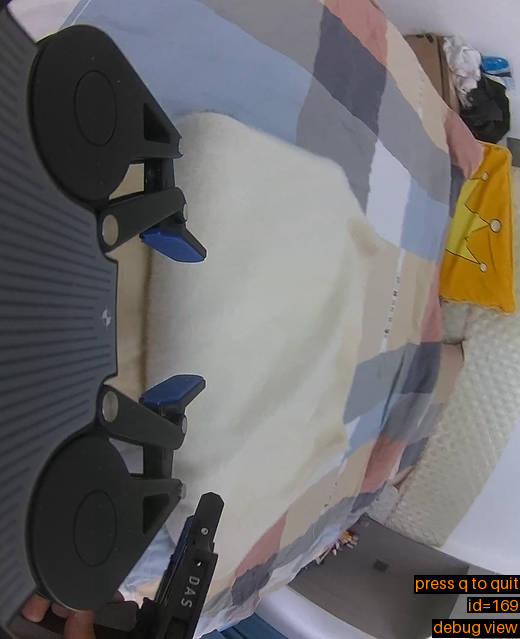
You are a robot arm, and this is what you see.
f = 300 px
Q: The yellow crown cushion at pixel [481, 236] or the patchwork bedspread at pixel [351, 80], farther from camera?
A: the yellow crown cushion
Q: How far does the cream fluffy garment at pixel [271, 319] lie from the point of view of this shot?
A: about 26.1 centimetres
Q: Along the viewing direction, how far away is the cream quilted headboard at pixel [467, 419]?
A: about 100.0 centimetres
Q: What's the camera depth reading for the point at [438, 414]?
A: about 102.8 centimetres
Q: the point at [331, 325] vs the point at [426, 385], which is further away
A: the point at [426, 385]
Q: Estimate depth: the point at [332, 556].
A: about 137.1 centimetres
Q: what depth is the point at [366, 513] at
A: about 130.0 centimetres
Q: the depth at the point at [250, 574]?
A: about 56.3 centimetres
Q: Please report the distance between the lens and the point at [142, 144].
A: about 6.5 centimetres
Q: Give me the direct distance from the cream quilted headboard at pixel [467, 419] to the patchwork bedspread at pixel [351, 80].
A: about 123.6 centimetres
